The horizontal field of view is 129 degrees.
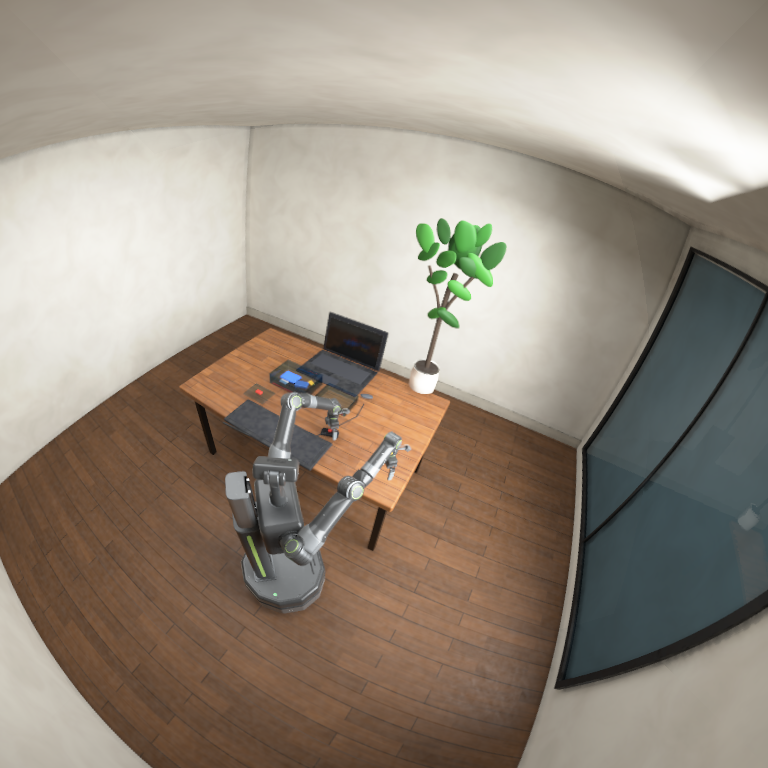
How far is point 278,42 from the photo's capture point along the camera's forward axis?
0.54m

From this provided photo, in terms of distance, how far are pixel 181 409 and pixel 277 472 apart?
2.35 meters

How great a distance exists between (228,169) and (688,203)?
14.052 feet

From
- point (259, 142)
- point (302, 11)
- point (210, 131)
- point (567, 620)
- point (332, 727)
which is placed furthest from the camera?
point (259, 142)

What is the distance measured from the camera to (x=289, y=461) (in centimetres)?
129.6

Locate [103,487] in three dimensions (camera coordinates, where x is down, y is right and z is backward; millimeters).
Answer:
(871, -2360, -2081)

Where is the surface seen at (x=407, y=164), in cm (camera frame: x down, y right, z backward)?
(-203.2, 21.8, -269.1)

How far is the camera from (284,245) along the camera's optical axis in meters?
3.74

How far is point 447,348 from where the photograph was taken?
353.7 centimetres

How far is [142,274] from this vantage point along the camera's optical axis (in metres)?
2.76

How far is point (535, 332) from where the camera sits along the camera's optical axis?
301.3cm

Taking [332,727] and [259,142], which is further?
[259,142]

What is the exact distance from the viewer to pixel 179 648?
137.2 centimetres

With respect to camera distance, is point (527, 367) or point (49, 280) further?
point (527, 367)

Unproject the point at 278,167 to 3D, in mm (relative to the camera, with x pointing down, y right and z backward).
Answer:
(-2472, -1205, -3208)

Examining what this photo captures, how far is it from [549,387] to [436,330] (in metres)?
1.71

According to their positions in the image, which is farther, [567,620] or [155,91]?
[567,620]

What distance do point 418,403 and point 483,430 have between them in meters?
1.34

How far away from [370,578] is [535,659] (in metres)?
1.33

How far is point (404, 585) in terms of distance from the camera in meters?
2.04

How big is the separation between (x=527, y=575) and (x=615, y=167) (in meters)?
2.80

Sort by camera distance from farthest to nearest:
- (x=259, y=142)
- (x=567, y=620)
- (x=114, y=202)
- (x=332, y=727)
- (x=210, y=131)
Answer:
1. (x=259, y=142)
2. (x=210, y=131)
3. (x=114, y=202)
4. (x=567, y=620)
5. (x=332, y=727)

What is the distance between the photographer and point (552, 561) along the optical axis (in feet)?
7.44
